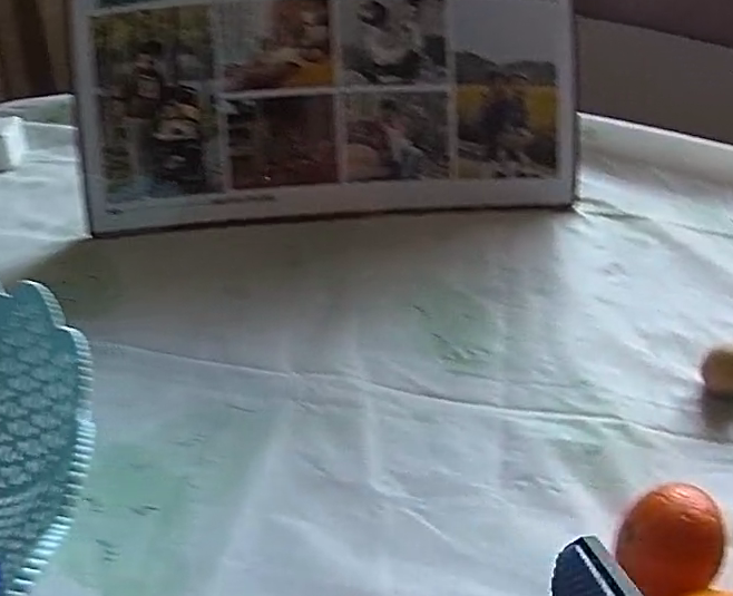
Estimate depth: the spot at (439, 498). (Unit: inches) 9
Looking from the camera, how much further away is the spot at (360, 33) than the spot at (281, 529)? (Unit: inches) 6
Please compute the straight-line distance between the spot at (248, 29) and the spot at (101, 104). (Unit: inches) 4
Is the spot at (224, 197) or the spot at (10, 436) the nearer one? spot at (10, 436)
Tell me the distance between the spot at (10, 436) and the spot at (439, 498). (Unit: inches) 6
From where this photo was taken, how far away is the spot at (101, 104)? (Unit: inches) 14
